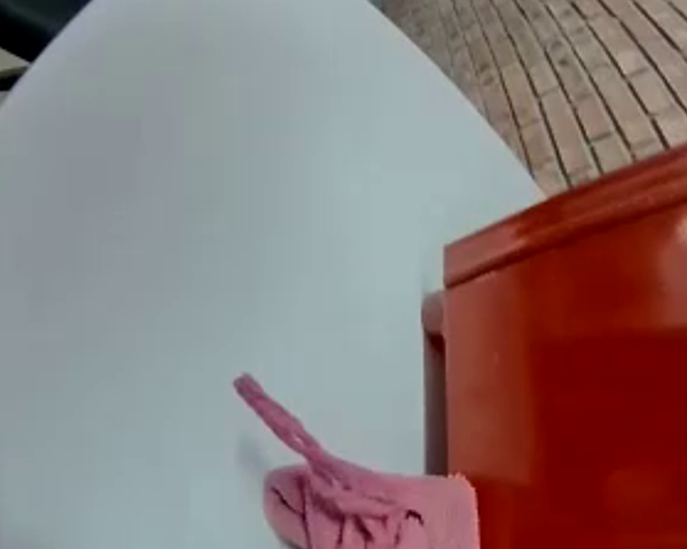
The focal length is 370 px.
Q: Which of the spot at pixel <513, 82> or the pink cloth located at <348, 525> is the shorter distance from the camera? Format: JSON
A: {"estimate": "pink cloth located at <348, 525>"}
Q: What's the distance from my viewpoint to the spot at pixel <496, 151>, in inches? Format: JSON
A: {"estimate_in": 15.2}
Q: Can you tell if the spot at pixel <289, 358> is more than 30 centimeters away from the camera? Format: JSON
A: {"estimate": false}
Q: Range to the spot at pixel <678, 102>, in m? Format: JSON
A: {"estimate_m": 0.495}
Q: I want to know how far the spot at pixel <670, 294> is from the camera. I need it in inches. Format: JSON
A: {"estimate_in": 3.5}
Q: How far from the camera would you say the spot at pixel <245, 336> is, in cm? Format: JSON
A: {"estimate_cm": 11.9}
